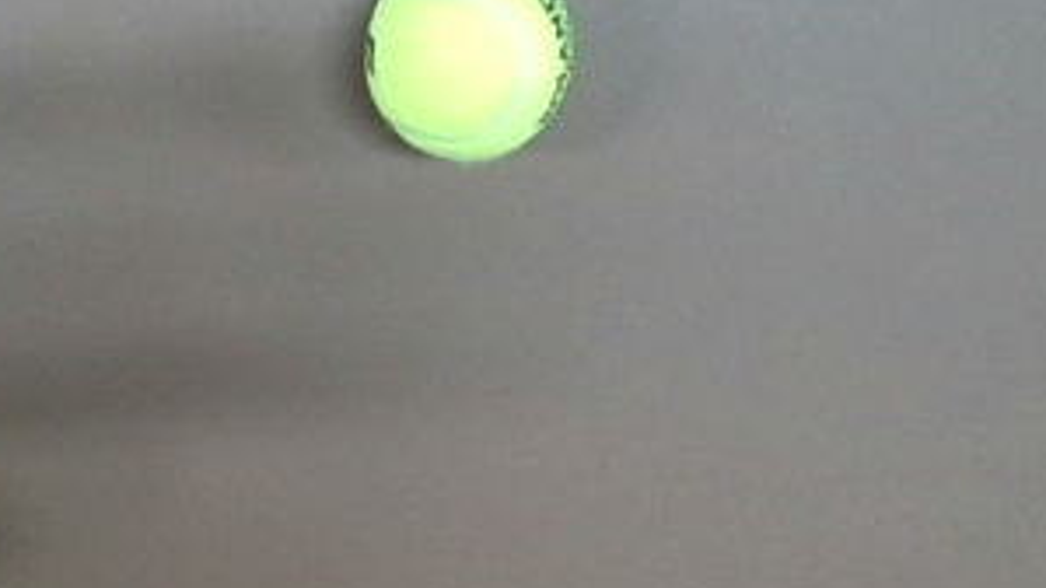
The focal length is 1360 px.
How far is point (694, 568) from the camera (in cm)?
52.2
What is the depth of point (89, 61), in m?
0.47
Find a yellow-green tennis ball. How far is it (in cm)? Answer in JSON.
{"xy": [470, 40], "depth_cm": 41.2}
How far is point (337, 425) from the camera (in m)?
0.51
